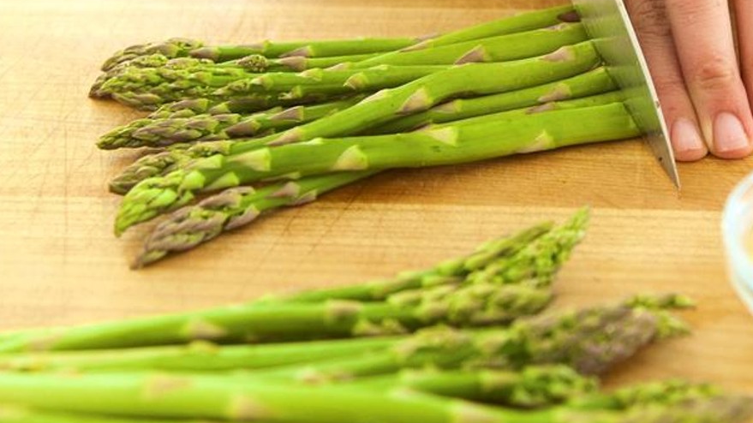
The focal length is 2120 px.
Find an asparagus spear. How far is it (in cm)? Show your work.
Position in the image: (379, 153)
Endpoints: (126, 196), (629, 116)
Span in pixels = sqrt((629 - 126)**2 + (196 - 116)**2) = 509 px
True span ~ 16.2 cm
Distance = focal length * true span / span in pixels = 2120 * 16.2 / 509 = 67.5 cm
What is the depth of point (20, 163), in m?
0.69
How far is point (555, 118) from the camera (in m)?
0.70
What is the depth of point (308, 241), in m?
0.65
